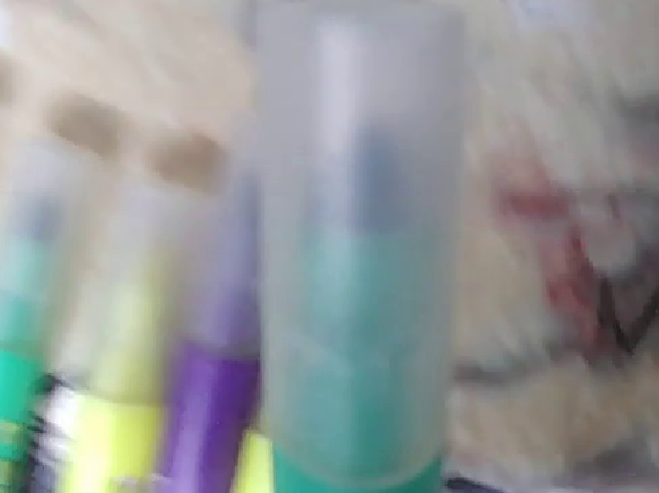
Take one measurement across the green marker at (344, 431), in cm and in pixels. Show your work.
True span ≈ 1.4 cm
Opposite edges: (266, 431), (444, 431)
Span in the image = 444 − 266 = 178 px
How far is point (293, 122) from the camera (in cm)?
6.2
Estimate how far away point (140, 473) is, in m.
0.141
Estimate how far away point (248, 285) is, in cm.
14.6
